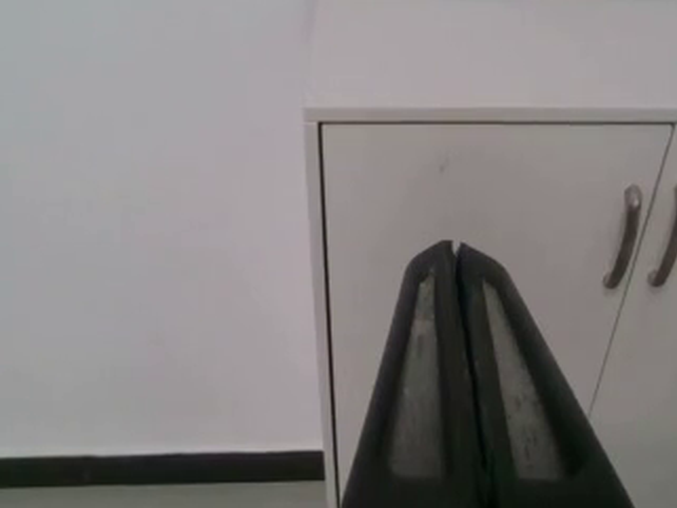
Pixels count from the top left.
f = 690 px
Q1. Guess how far the spot at pixel (20, 300) is from the lens. (in centimetres) Just the number.
A1. 99.0

Q2. i need the depth for the spot at pixel (207, 213)
(in centimetres) Just the number.
A2. 90.7

Q3. Which is the far one, the spot at pixel (11, 1) or the spot at pixel (252, 264)?
A3. spot at pixel (252, 264)

Q4. Report the depth value at the spot at pixel (351, 302). (in centimetres) Just the number.
A4. 58.7

Q5. Which of the spot at pixel (475, 201) and the spot at pixel (277, 235) is at the greater distance from the camera?
A5. spot at pixel (277, 235)

Q6. how far away is the spot at pixel (252, 264) from the spot at pixel (277, 235)
(in centimetres) Just the number.
A6. 6.0

